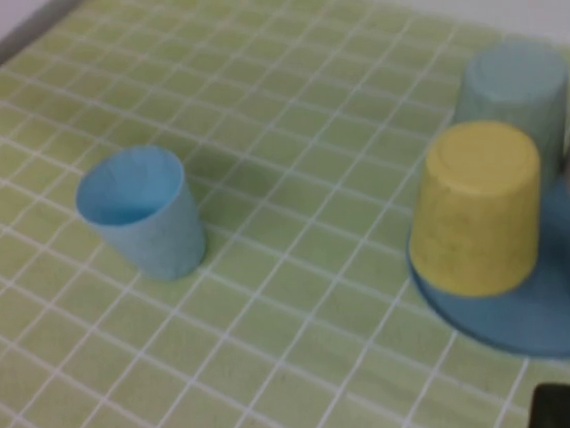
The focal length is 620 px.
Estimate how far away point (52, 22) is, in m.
0.727
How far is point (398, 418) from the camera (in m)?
0.406
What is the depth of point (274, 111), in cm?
58.5
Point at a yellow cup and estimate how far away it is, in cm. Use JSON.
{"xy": [477, 214], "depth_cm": 33.8}
